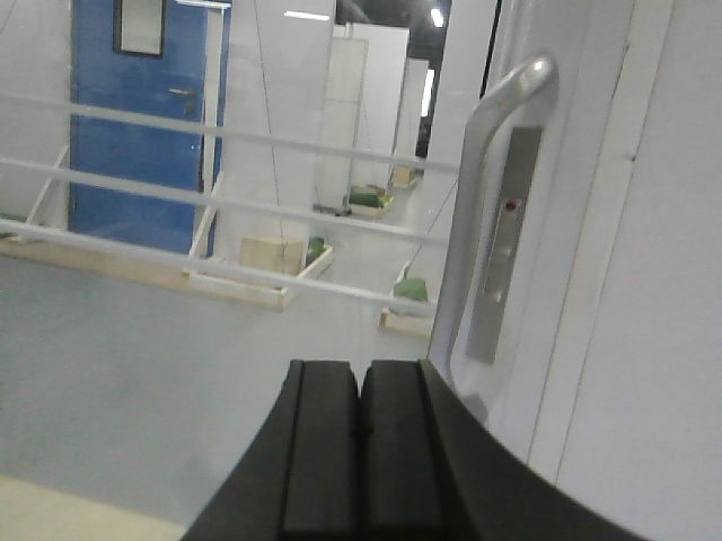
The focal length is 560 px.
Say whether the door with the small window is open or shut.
shut
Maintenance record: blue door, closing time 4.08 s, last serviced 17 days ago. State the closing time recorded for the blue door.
4.08 s
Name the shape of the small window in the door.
rectangular
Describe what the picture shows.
A dark gripper points into a pale indoor space with white horizontal rails, a white post on the right, a grey floor, and a blue door in the background.
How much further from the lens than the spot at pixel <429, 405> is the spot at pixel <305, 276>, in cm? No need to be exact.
by 44 centimeters
